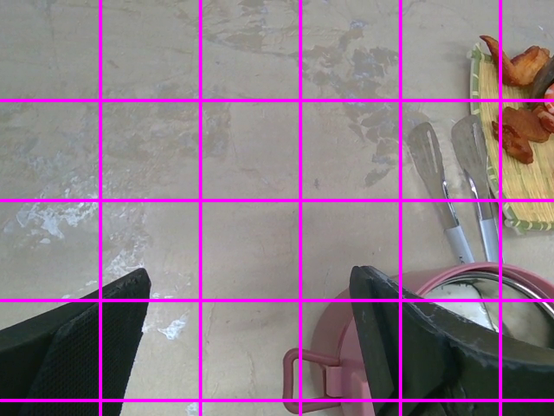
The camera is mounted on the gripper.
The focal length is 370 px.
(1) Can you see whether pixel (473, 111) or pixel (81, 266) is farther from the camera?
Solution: Pixel (473, 111), by depth.
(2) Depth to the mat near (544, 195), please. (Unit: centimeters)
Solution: Approximately 41.7 cm.
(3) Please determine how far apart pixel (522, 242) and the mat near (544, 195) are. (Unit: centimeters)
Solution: Estimated: 6.2 cm.
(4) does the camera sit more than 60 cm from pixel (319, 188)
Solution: No
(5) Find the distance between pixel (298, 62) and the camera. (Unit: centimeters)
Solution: It's roughly 41.1 cm from the lens.
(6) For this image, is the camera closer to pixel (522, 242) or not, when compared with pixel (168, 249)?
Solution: No
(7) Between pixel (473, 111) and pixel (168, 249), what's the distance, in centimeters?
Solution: I'd say 36.4 cm.
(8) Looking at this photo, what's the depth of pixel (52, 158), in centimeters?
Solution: I'd estimate 34.1 cm.
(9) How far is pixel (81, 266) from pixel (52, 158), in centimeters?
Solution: Somewhere around 10.5 cm.
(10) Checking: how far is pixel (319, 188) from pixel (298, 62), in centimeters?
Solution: They're about 14.5 cm apart.
